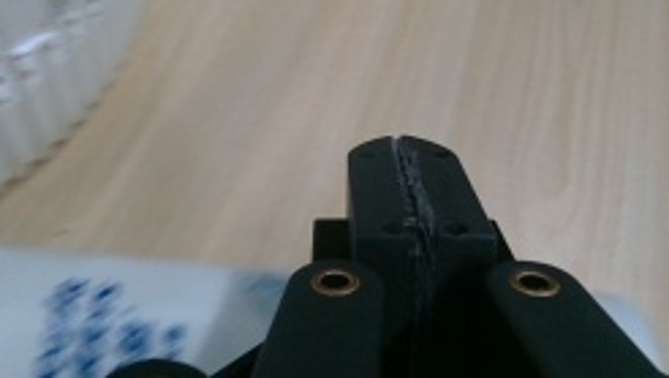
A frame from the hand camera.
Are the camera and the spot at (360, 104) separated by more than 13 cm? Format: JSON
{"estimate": true}

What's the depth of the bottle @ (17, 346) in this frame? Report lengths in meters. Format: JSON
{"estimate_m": 0.107}

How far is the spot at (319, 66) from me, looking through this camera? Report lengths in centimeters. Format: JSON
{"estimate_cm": 19.5}

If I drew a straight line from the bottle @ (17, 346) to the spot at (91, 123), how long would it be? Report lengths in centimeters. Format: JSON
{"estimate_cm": 8.2}

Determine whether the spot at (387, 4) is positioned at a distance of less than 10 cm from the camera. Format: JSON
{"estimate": false}

